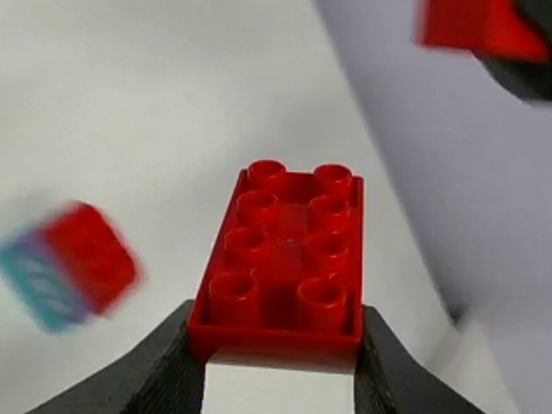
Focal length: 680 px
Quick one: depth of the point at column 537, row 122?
74.2cm

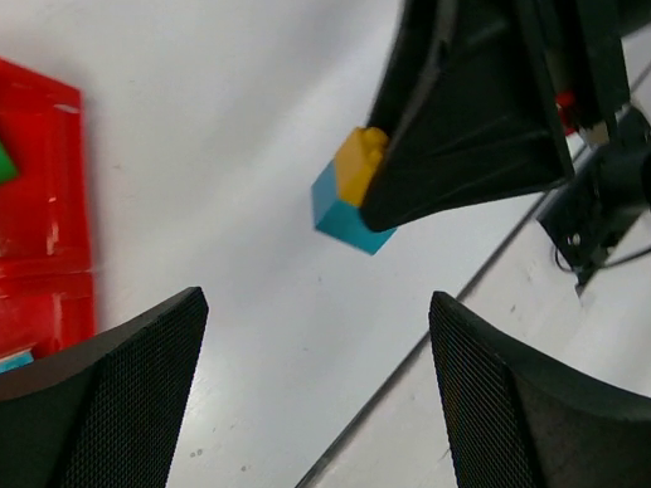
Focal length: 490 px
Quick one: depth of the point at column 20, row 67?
28.1cm

